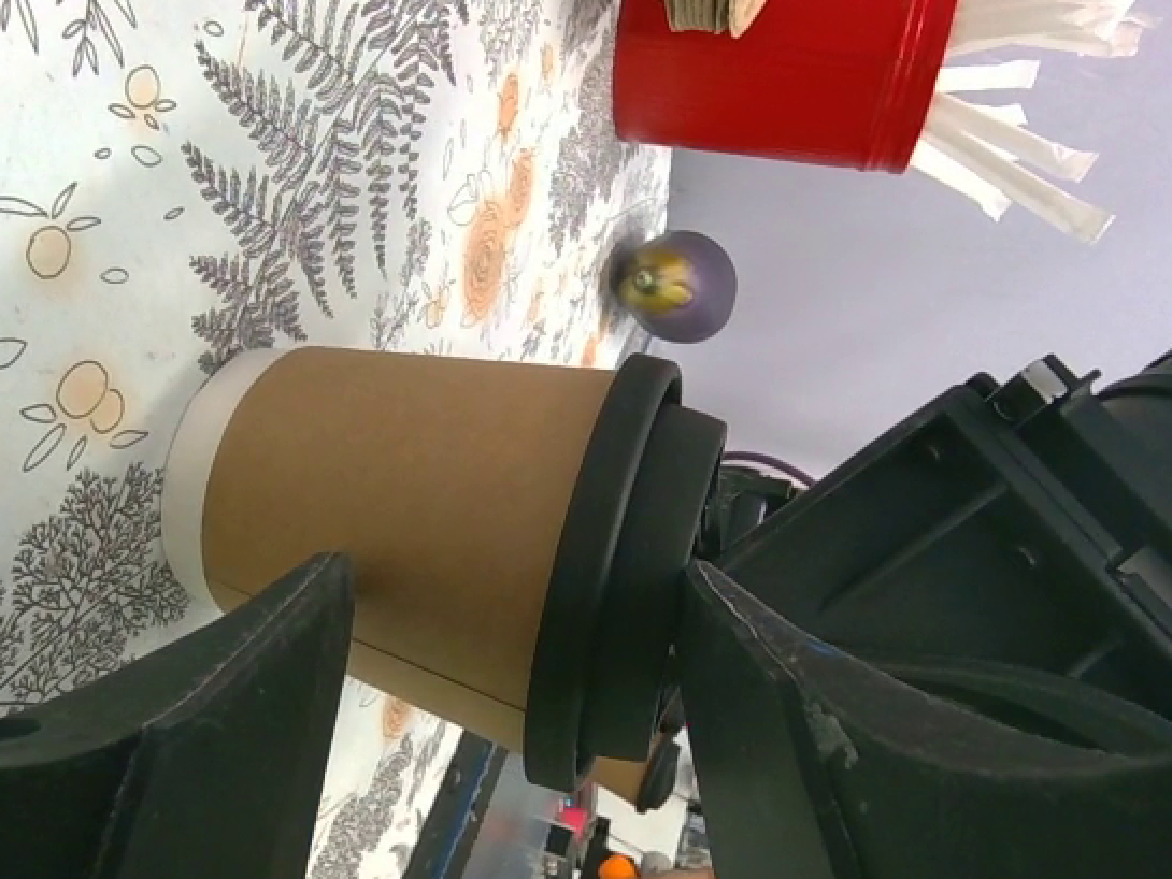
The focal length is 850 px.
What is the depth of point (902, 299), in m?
0.737
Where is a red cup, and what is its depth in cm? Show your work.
Position in the image: (829, 78)
Opposite edges: (620, 27), (941, 64)
Size in pixels = √((941 - 620)² + (64 - 27)²) = 323 px
Physical size ≈ 15.2 cm
Distance = focal length × physical size / size in pixels = 850 × 15.2 / 323 = 40.0 cm
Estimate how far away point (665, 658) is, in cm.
14.1
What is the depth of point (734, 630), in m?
0.104
